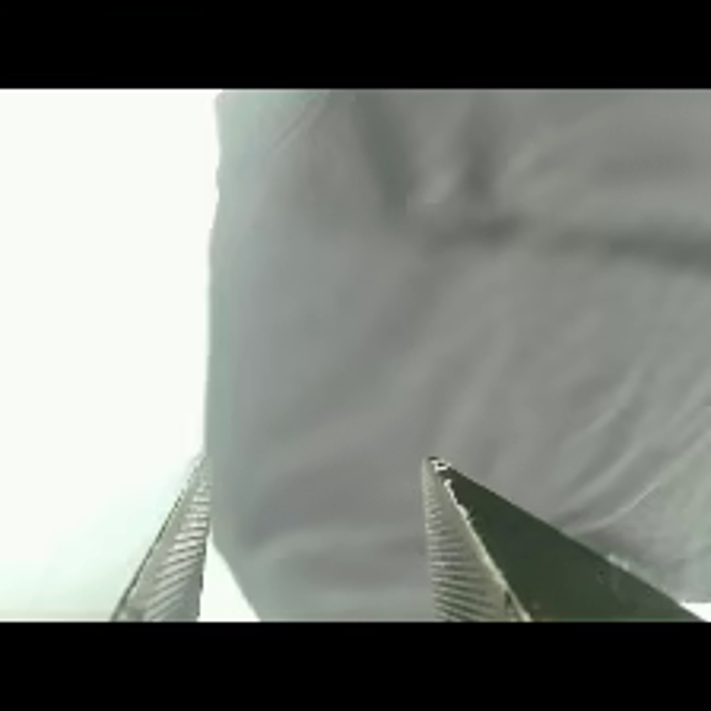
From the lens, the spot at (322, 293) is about 28.1 cm away.
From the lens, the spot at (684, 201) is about 31.9 cm away.
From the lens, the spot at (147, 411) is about 27.9 cm away.
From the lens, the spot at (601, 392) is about 35.8 cm away.
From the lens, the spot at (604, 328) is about 33.8 cm away.
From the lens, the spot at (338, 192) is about 26.3 cm away.
